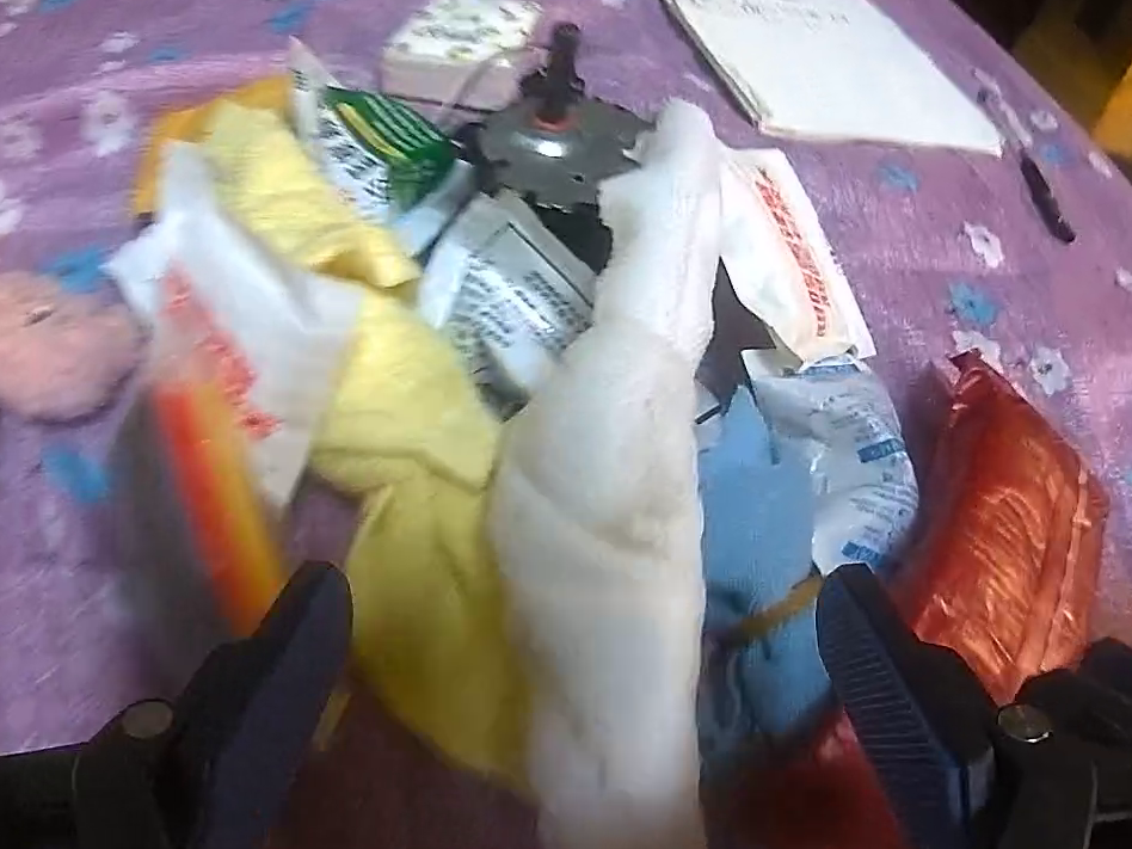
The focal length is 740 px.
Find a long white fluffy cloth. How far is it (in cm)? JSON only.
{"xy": [608, 503], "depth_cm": 13.2}
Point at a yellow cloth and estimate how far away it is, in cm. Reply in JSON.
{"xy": [405, 432], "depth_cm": 15.5}
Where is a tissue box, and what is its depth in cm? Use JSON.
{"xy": [457, 37], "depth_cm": 27.9}
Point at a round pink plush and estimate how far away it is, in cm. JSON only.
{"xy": [50, 343], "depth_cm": 16.0}
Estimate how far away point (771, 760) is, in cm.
14.9
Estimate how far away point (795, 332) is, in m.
0.197
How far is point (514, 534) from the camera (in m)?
0.137
